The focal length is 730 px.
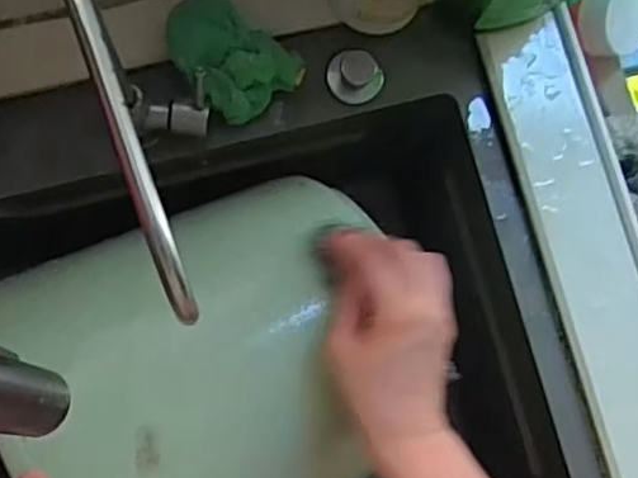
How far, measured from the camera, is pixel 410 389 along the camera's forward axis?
0.436m

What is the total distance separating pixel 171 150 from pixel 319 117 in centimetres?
11.5

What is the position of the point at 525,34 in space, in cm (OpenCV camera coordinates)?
(15.5, -15.3, 55.3)

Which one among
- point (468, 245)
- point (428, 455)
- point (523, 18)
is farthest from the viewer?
point (468, 245)

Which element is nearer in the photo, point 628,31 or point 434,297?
point 434,297

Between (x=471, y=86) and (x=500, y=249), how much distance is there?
12.6 centimetres

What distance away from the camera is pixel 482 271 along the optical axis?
58.7 centimetres

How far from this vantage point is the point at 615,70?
663 mm

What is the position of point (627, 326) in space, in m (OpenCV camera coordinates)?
(0.223, 0.063, 0.539)

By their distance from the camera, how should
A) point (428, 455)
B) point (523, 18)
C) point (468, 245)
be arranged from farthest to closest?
1. point (468, 245)
2. point (523, 18)
3. point (428, 455)

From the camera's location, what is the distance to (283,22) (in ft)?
1.824

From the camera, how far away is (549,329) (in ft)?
1.776

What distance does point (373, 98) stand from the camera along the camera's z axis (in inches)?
21.80

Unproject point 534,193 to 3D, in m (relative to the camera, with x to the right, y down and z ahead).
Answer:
(0.160, -0.034, 0.548)

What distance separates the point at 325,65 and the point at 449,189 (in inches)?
5.95

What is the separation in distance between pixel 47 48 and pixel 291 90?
0.572 feet

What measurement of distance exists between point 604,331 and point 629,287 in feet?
0.125

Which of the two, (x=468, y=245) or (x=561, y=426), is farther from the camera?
(x=468, y=245)

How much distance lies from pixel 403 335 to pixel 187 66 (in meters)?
0.236

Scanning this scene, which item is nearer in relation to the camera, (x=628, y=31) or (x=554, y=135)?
(x=554, y=135)

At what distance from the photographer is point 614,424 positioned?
528 millimetres

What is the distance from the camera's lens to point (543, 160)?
1.820 feet

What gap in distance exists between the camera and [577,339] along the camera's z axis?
0.537 m
